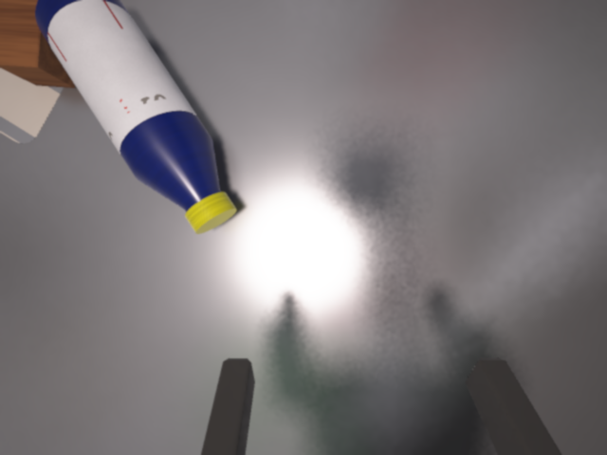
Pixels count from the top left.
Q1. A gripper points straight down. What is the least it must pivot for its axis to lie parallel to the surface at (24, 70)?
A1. 1 deg

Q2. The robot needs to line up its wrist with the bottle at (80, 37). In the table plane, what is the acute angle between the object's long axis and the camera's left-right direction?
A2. 56 deg

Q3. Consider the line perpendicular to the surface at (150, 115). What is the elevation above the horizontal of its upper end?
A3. 70 deg

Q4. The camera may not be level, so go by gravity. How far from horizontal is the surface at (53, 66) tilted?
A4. 90 deg

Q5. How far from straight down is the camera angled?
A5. 4 deg

